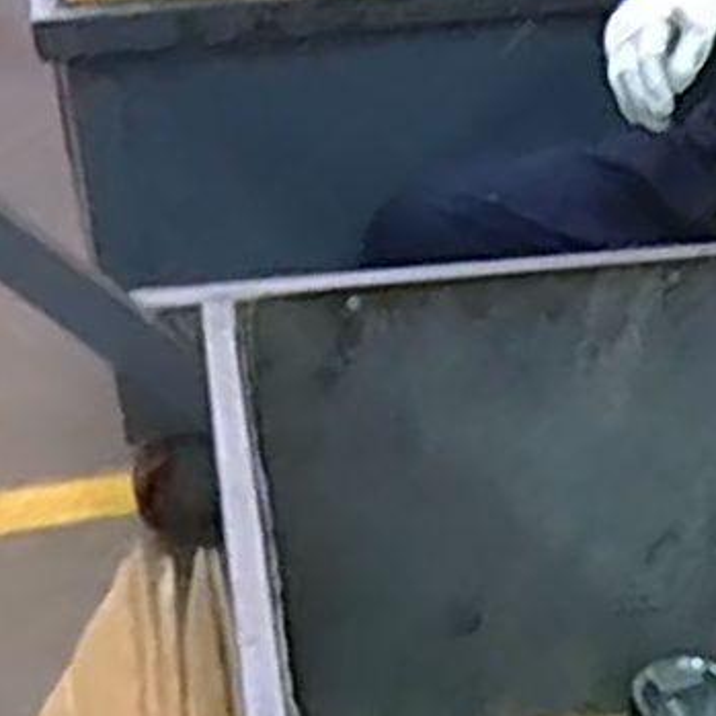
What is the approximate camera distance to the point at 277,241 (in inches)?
60.94

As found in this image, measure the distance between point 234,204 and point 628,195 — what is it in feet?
1.39

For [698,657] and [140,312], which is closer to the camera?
[140,312]

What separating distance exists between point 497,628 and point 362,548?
141 millimetres

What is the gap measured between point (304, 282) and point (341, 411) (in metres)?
0.12

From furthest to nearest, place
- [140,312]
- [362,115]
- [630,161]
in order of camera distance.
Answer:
[362,115]
[630,161]
[140,312]

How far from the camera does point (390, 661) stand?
118.3 centimetres

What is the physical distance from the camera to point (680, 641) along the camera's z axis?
3.915ft

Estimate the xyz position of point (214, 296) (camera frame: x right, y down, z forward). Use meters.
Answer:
(-0.094, -0.040, 0.980)

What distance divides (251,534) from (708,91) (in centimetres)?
75.4

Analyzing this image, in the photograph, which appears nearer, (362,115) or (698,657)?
(698,657)

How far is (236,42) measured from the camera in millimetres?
1453

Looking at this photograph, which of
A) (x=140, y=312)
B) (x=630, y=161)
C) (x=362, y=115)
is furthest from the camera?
(x=362, y=115)

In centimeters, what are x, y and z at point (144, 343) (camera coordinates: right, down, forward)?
(-13.7, -0.9, 96.4)

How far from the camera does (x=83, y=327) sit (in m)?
0.96

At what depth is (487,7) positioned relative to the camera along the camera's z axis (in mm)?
1427

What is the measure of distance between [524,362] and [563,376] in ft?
0.11

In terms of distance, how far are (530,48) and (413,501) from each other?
0.55 m

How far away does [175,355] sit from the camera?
97.0 cm

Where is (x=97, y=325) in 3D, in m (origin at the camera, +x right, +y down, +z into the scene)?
(-0.166, -0.020, 0.958)

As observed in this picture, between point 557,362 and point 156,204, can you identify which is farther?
point 156,204

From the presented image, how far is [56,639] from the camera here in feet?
5.58

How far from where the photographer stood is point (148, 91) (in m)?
1.48
